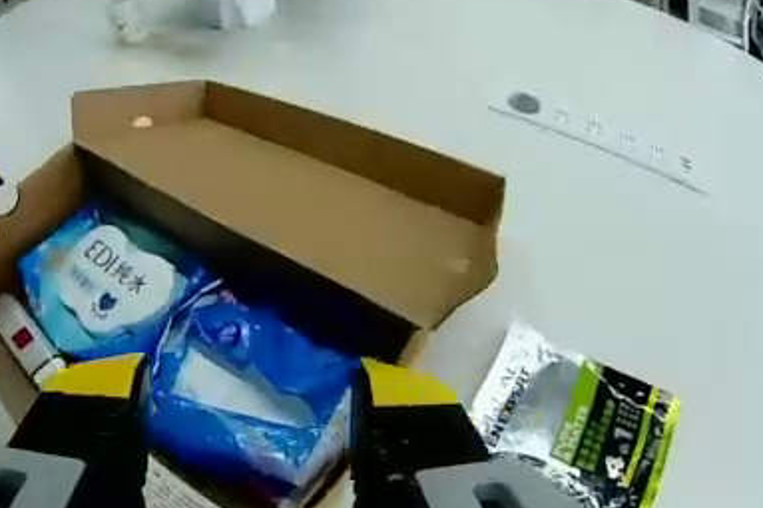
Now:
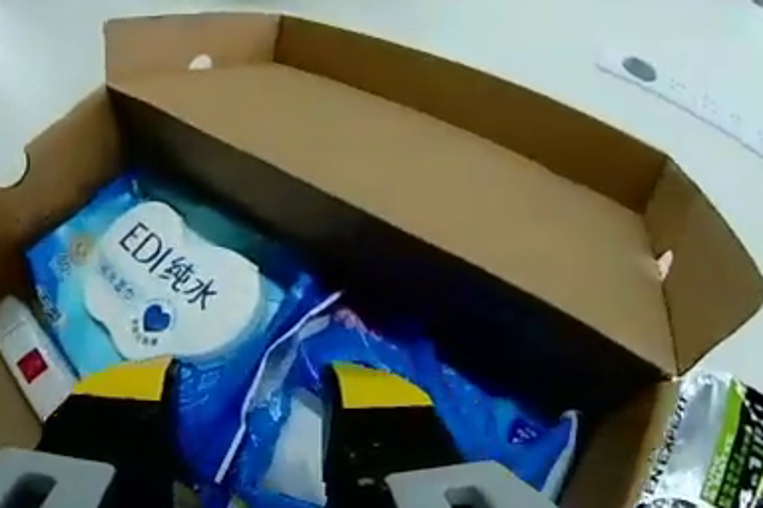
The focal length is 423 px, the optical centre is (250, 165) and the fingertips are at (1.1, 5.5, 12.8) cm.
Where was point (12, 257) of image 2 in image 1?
[7, 266]
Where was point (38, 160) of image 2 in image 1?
[25, 196]
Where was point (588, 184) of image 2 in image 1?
[439, 205]
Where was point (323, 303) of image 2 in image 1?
[210, 286]
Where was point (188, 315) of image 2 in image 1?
[128, 299]
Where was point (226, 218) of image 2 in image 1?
[155, 235]
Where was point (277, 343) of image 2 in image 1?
[178, 310]
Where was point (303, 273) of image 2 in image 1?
[200, 268]
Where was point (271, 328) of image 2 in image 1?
[177, 303]
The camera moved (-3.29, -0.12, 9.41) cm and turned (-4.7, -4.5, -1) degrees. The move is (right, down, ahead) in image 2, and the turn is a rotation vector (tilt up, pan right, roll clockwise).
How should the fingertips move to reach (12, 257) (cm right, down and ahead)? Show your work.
In image 1: (7, 266)
Lens distortion: too large to triangulate
Depth by eye ~ 21.5 cm
Right of the camera ~ -13.9 cm
Down from the camera ~ 5.4 cm
From the fingertips = (right, down, depth) - fingertips = (-13.9, 5.4, 21.5) - (1.1, 5.5, 12.8) = (-15.0, -0.1, 8.7) cm
Would the fingertips close on that exact spot? no
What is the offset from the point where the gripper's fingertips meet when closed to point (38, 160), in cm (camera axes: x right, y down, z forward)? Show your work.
In image 1: (25, 196)
Lens distortion: too large to triangulate
Depth by eye ~ 21.3 cm
Right of the camera ~ -11.7 cm
Down from the camera ~ -0.3 cm
From the fingertips = (right, down, depth) - fingertips = (-11.7, -0.3, 21.3) - (1.1, 5.5, 12.8) = (-12.8, -5.8, 8.5) cm
Would the fingertips close on that exact spot? no
